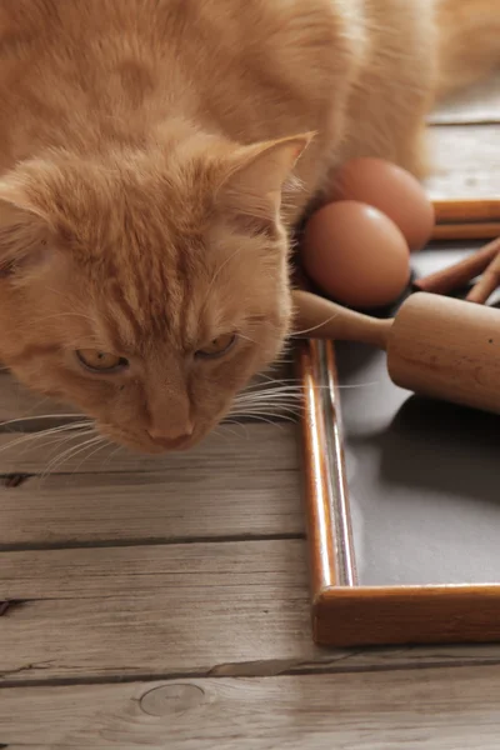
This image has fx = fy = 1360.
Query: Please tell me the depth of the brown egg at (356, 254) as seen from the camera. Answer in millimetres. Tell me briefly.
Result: The brown egg at (356, 254) is at a depth of 573mm.
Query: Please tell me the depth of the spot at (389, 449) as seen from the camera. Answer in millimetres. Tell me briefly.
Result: The spot at (389, 449) is at a depth of 528mm.
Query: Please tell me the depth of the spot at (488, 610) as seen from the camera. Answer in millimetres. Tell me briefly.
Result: The spot at (488, 610) is at a depth of 455mm.
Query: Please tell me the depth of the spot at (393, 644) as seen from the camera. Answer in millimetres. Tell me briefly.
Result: The spot at (393, 644) is at a depth of 467mm.
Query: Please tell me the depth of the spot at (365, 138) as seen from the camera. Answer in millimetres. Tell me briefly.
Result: The spot at (365, 138) is at a depth of 638mm.
